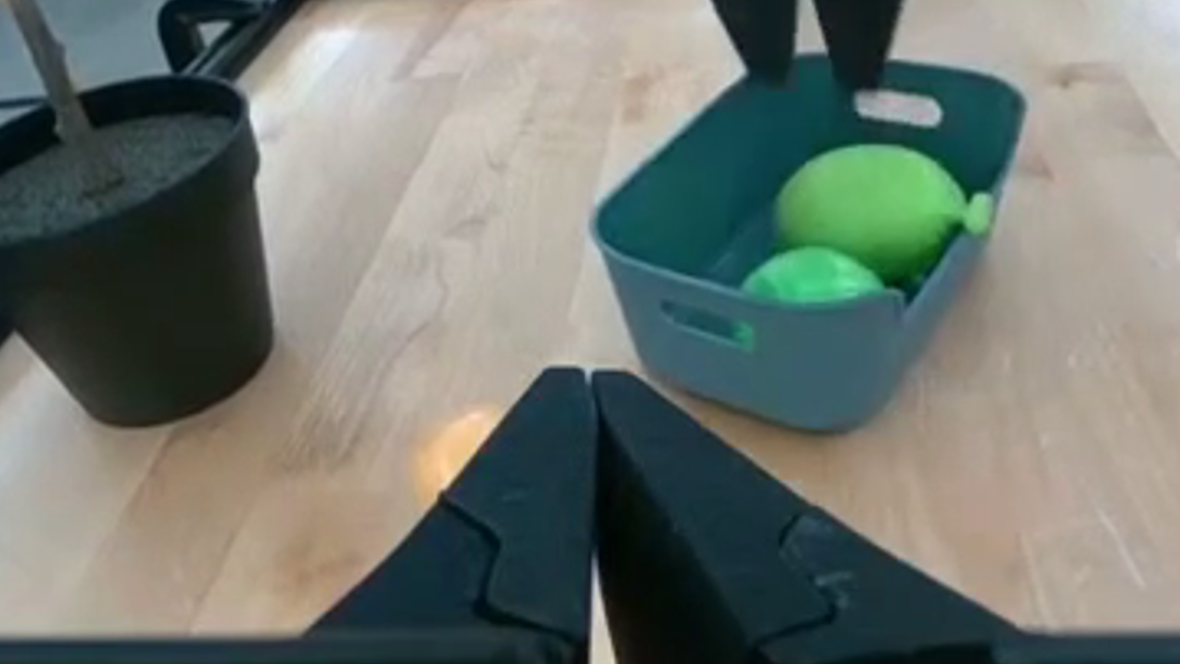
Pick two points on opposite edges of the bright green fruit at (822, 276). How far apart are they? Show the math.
True size ≈ 3.8 cm
Edge pixels: (747, 276), (875, 276)
Apparent size = 875 - 747 = 128 px
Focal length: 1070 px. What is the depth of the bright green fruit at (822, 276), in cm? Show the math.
Distance from the camera = focal length × true size / apparent size = 1070 × 3.8 / 128 = 31.8 cm
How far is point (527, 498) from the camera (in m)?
0.076
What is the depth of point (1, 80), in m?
3.262
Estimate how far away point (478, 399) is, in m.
0.382
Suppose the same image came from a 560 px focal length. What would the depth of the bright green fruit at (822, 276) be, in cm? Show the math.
Distance from the camera = focal length × true size / apparent size = 560 × 3.8 / 128 = 16.6 cm
